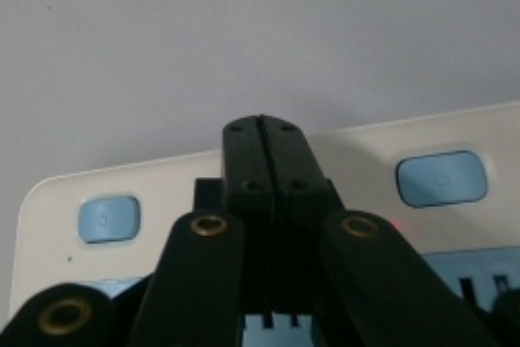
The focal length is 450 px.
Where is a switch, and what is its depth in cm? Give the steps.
Position in the image: (110, 213)
Opposite edges: (109, 199), (109, 240)
Size in pixels = 240 - 199 = 41 px
Real size: about 1.1 cm
Distance = focal length * real size / size in pixels = 450 * 1.1 / 41 = 12.1 cm
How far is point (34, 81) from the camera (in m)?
0.189
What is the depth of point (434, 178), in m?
0.101
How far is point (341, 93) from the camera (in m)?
0.142
